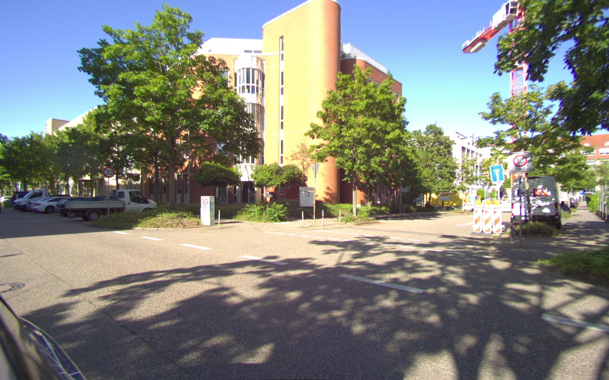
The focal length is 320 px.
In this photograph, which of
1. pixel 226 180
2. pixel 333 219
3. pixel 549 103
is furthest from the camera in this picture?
pixel 226 180

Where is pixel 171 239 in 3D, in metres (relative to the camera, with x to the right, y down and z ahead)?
(-4.38, 1.67, 10.79)

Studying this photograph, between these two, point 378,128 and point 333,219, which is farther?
point 333,219

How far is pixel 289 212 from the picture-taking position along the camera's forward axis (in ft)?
74.6

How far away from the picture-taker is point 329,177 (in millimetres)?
29623

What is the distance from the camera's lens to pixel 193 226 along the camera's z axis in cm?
1487

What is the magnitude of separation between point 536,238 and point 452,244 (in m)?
4.45

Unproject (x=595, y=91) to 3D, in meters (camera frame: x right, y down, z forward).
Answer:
(8.89, -2.86, 9.51)

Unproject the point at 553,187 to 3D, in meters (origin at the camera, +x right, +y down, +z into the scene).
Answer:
(12.53, -0.05, 15.64)

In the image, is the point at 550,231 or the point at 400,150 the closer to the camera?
the point at 550,231

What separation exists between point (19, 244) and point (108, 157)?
26187mm

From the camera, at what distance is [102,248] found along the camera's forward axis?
8.61m

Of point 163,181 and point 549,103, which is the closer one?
point 549,103

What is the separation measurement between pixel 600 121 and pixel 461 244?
508 cm

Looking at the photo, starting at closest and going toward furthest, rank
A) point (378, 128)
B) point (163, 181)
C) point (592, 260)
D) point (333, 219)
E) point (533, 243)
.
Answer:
point (592, 260) → point (533, 243) → point (378, 128) → point (333, 219) → point (163, 181)

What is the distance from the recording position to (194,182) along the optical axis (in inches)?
1315

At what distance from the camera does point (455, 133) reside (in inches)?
2903

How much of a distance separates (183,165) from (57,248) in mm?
23157

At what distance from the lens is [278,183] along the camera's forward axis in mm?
27958

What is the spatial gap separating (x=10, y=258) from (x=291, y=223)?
40.0 feet

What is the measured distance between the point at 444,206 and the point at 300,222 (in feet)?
109

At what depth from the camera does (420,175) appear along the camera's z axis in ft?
89.7

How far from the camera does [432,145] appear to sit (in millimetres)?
38964
